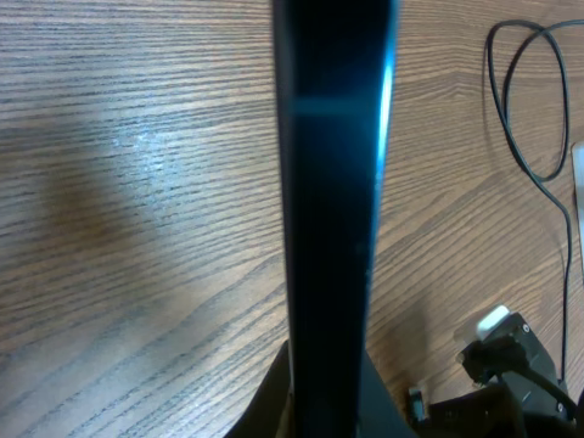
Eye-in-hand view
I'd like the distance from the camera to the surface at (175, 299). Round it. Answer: Roughly 21 cm
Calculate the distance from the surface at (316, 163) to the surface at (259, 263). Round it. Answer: Roughly 20 cm
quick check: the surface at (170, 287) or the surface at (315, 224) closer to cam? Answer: The surface at (315, 224)
